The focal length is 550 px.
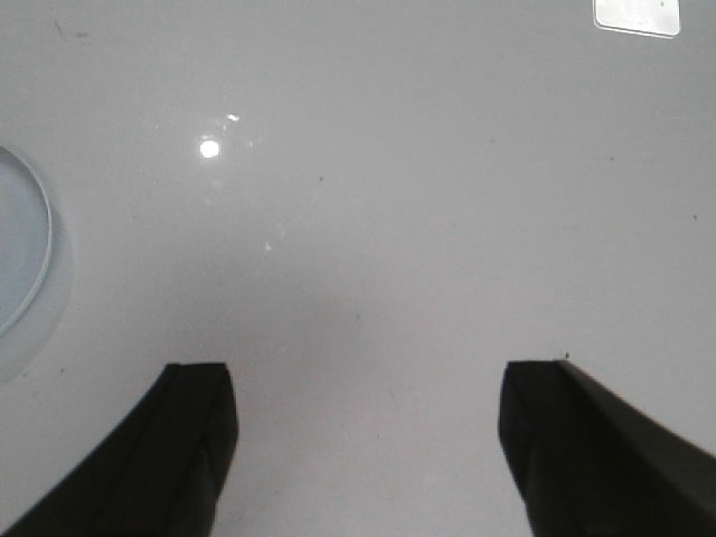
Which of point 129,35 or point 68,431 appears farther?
point 129,35

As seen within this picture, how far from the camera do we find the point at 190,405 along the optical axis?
0.10m

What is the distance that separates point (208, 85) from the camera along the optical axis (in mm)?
449

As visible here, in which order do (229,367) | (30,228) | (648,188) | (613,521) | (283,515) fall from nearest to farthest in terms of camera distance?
1. (613,521)
2. (283,515)
3. (229,367)
4. (30,228)
5. (648,188)

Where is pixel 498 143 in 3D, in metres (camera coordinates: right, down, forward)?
(0.117, -0.091, 0.449)

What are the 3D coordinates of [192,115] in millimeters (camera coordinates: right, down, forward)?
(-128, -111, 439)

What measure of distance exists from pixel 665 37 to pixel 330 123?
31.7 centimetres

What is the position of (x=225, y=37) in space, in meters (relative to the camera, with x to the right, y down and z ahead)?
(-0.109, -0.183, 0.466)

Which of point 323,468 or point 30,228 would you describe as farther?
point 30,228

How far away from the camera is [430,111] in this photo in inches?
17.93

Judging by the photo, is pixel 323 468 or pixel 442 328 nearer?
pixel 323 468

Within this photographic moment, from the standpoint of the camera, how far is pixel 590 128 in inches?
18.12

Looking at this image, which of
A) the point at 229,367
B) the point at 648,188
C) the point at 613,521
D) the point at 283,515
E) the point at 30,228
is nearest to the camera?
the point at 613,521

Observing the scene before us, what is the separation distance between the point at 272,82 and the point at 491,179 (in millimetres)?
195

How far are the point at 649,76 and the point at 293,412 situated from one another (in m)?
0.41

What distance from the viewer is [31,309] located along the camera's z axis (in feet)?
1.24

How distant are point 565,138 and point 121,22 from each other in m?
0.38

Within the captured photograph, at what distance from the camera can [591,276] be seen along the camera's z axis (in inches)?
16.33

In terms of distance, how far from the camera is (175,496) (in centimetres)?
7.5

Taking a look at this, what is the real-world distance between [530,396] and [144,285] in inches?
13.48

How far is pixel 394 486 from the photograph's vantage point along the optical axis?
35.6 centimetres

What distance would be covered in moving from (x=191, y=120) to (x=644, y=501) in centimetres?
42.5

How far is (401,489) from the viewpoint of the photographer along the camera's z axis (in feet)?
1.17
